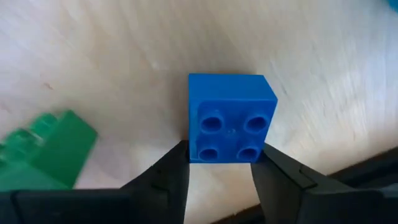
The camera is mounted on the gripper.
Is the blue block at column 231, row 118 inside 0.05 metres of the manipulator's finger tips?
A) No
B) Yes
B) Yes
